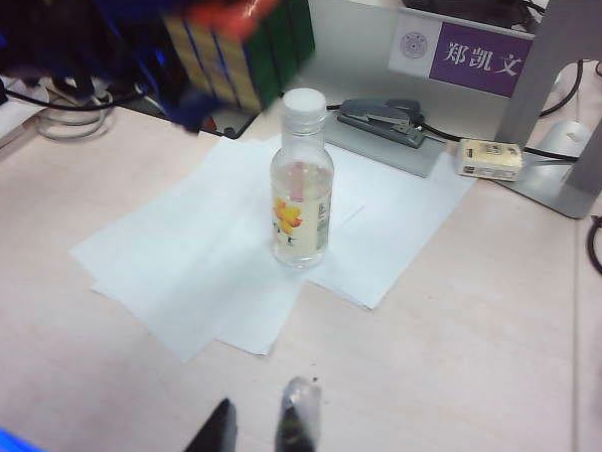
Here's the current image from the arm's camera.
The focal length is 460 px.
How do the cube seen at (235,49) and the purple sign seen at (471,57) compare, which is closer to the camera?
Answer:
The cube
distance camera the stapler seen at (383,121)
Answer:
About 689 mm
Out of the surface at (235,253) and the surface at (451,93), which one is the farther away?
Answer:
The surface at (451,93)
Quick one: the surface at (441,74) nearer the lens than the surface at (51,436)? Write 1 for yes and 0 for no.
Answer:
0
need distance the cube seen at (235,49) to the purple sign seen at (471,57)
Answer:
About 472 mm
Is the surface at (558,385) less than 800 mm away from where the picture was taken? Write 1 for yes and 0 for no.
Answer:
1
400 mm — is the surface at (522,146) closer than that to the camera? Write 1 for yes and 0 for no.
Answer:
0
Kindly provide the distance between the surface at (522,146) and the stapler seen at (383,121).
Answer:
About 199 mm
